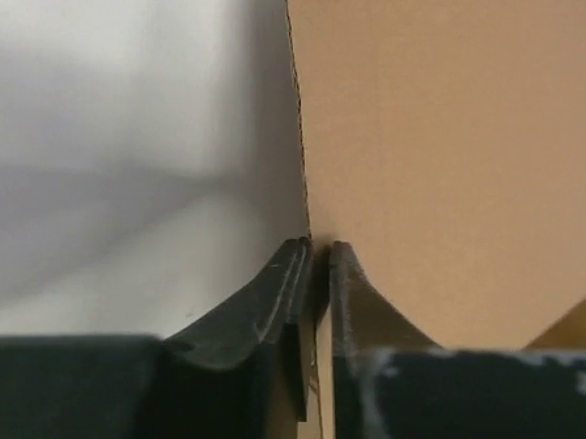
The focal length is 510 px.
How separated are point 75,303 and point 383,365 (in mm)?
148

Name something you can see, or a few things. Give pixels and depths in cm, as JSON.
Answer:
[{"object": "cardboard lid", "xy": [476, 135], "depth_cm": 21.5}]

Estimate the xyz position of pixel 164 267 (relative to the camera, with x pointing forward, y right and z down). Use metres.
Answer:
(0.178, -0.043, 0.015)

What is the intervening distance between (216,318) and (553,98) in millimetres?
234

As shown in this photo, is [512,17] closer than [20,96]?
No

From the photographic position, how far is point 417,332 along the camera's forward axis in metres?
0.08

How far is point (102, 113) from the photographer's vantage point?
0.14 metres

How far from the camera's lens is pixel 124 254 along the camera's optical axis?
166mm

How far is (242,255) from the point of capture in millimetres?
198

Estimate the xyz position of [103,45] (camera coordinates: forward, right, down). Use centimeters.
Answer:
(13.5, -4.9, -4.5)

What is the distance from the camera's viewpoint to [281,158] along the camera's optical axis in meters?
0.19

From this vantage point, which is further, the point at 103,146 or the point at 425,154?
the point at 425,154

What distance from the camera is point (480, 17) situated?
0.20 m

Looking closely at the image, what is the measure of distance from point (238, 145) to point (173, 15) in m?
0.05

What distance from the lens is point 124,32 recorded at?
13.7 centimetres

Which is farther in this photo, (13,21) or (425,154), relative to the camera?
(425,154)

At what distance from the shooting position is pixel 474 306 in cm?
23.1

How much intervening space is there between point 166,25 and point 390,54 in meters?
0.08
